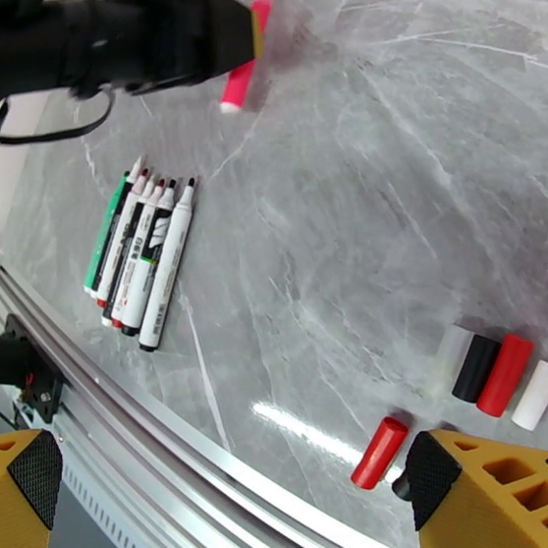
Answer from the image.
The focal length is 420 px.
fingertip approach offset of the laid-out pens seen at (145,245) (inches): 9.6
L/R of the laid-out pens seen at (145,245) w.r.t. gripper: left
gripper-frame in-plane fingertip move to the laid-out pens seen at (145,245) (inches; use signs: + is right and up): -2.8, -2.5
